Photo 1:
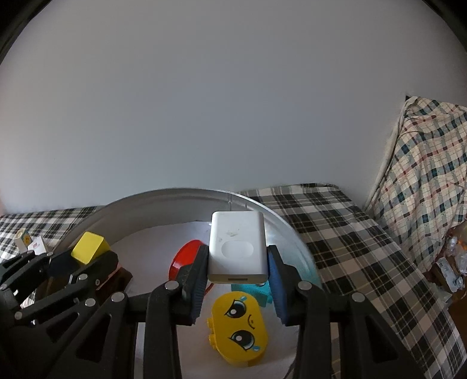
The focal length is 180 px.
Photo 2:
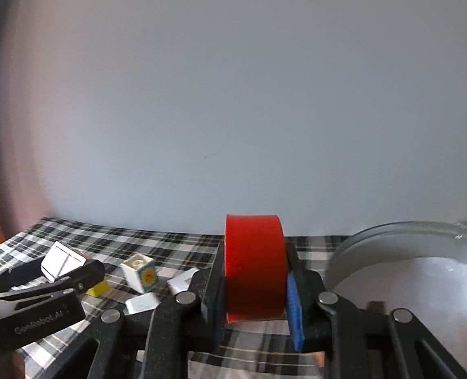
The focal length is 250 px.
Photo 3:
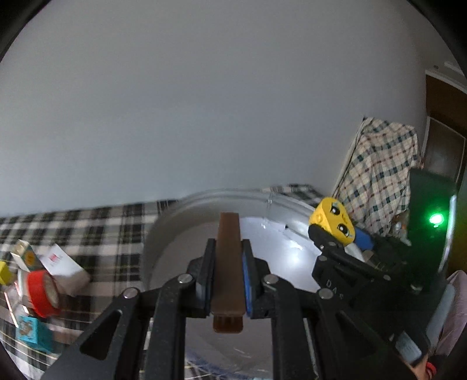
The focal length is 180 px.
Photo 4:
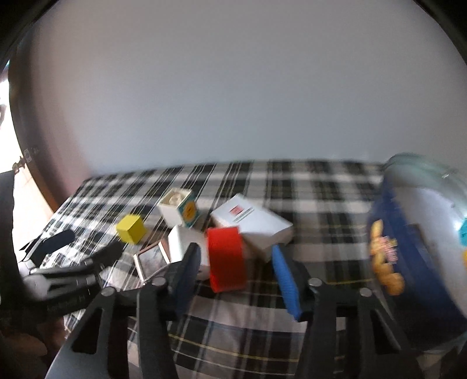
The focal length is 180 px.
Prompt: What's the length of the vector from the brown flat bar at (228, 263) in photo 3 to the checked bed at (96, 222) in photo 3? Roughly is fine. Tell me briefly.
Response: ~284 mm

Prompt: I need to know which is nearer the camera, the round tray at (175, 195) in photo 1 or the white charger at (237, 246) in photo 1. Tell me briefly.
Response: the white charger

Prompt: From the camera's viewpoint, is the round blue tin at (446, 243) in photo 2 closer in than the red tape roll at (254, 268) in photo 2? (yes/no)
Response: No

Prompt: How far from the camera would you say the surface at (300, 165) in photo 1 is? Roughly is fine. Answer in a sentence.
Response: The camera is 362 mm from the surface at (300, 165) in photo 1.

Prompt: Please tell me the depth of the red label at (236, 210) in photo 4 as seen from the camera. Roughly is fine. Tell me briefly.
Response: Roughly 182 mm from the viewpoint.

